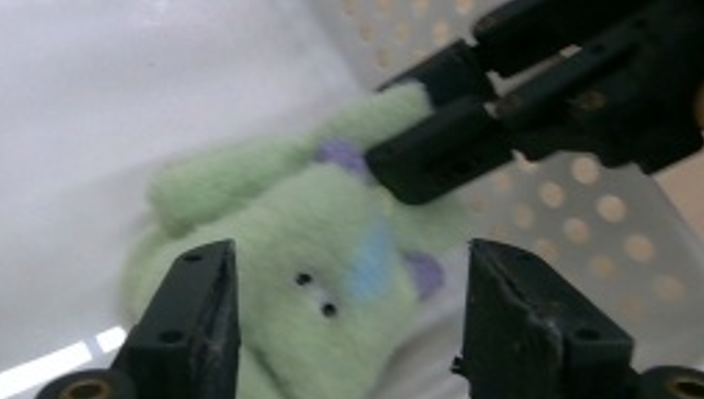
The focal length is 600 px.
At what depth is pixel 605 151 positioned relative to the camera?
0.148 meters

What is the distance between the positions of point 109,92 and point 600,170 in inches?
7.08

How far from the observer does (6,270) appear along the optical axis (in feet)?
0.603

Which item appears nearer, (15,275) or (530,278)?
(530,278)

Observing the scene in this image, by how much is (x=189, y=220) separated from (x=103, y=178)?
5.7cm

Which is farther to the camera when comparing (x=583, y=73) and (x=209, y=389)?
(x=583, y=73)

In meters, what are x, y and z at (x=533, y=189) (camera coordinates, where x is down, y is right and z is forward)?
(-0.003, 0.065, 0.224)

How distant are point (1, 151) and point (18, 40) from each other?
0.051 m

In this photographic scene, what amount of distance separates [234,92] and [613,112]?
15.9 cm

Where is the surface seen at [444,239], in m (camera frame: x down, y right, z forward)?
(0.014, 0.031, 0.206)

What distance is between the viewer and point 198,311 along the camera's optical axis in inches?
3.11

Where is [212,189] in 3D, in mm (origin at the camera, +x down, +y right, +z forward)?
(-3, -41, 176)

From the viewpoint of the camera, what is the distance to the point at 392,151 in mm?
183

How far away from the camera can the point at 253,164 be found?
0.181m

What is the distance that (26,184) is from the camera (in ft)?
0.657

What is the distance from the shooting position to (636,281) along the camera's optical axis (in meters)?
0.201

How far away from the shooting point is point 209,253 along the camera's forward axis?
0.098 m

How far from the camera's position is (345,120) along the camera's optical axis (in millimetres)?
194

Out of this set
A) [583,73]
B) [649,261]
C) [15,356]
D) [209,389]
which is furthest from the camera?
[649,261]

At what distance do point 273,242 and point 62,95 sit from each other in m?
0.119

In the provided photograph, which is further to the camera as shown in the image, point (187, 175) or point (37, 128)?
point (37, 128)

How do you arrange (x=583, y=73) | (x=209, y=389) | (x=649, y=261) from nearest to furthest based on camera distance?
(x=209, y=389) → (x=583, y=73) → (x=649, y=261)

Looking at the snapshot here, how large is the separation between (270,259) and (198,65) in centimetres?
12.7
